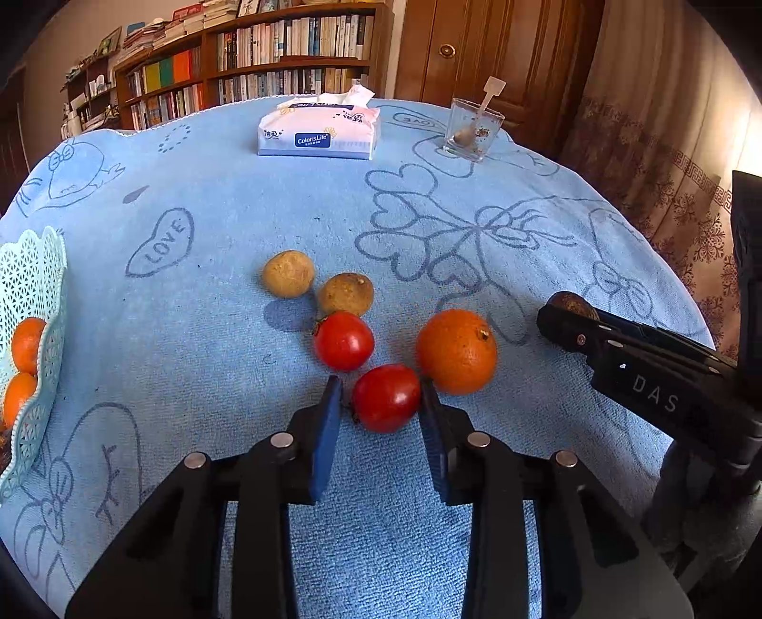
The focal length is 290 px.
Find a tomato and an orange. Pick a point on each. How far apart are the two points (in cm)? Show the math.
Tomato: at (387, 394), depth ~ 10.8 cm
Orange: at (456, 349), depth ~ 11.7 cm
Offset across the image ~ 3.3 cm
Depth offset = 11.7 - 10.8 = 0.9 cm
Total distance = sqrt(offset across the image**2 + depth offset**2) = sqrt(3.3**2 + 0.9**2) = 3.4 cm
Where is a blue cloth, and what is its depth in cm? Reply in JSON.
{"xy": [181, 357], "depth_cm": 12.7}
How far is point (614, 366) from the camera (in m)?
0.08
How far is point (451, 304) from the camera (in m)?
0.17
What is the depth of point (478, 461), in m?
0.07
